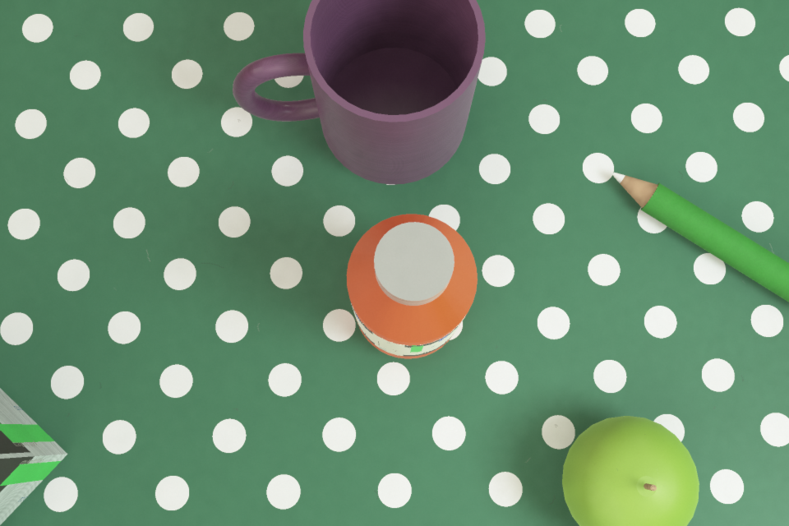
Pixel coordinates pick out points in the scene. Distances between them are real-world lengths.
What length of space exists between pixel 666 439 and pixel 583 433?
3.7 centimetres

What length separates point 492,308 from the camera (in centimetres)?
44.3

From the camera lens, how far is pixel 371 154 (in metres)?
0.409

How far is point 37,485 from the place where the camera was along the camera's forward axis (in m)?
0.424

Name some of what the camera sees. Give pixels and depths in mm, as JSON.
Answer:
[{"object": "bottle", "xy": [411, 284], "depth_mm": 327}]

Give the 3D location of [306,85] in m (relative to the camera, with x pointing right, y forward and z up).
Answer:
(-0.047, 0.465, 0.094)

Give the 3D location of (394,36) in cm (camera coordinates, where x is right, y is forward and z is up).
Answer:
(0.0, 45.1, 11.6)

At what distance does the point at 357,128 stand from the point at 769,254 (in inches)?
8.42

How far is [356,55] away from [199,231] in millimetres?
122

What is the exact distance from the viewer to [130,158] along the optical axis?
457mm

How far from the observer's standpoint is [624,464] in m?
0.376

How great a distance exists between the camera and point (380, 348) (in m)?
0.419

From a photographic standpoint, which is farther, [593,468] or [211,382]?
[211,382]

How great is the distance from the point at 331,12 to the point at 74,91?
15.7 centimetres

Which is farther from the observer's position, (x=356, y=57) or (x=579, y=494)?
(x=356, y=57)

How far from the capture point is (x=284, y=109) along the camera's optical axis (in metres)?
0.432

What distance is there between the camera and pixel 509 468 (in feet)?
1.404

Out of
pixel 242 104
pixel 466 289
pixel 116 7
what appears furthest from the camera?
pixel 116 7
